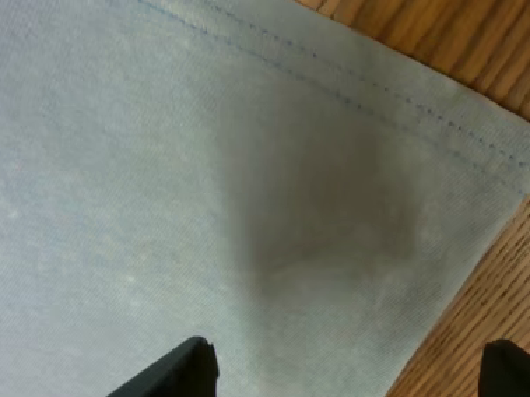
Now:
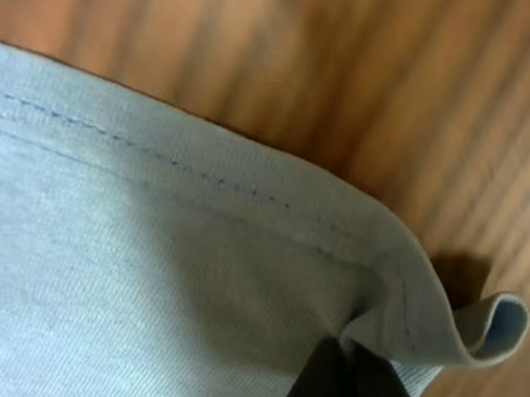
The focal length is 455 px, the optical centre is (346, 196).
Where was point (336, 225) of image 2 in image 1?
[355, 77]
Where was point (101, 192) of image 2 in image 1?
[169, 39]
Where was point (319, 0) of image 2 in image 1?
out of view
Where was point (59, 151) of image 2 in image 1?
[140, 1]
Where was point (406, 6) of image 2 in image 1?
out of view
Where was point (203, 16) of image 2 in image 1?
out of view
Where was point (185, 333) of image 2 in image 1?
[225, 168]
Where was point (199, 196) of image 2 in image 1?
[247, 46]
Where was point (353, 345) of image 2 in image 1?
on the gripper
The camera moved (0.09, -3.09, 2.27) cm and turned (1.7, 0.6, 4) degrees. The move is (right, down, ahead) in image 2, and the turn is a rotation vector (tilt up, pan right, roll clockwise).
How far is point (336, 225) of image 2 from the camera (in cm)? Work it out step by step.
Same point in image 1: (355, 77)
Lens distortion: small
Without the rotation = (355, 77) rotated by (-1.7, -0.6, -4) degrees = (342, 91)
Disparity in y = 91 - 225 = -134 px
Pixels from centre = 91 - 196 = -105 px
Depth = (focal length * move down - pixels from centre * move ahead) / disparity = (455 * (-3.09) - (-105) * 2.27) / (-134) = (-1405.95 - (-238.35)) / (-134) = -1167.6 / (-134) = 8.7 cm
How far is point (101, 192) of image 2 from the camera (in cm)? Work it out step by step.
Same point in image 1: (169, 39)
Lens distortion: small
Without the rotation = (169, 39) rotated by (-1.7, -0.6, -4) degrees = (155, 66)
Disparity in y = 66 - 192 = -126 px
Pixels from centre = 66 - 196 = -130 px
Depth = (focal length * move down - pixels from centre * move ahead) / disparity = (455 * (-3.09) - (-130) * 2.27) / (-126) = (-1405.95 - (-295.1)) / (-126) = -1110.85 / (-126) = 8.8 cm
